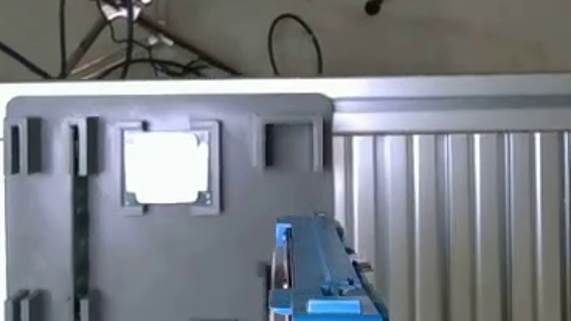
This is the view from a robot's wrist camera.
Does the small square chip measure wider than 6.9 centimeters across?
Nope
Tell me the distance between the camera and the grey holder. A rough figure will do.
It's roughly 39 centimeters from the lens.
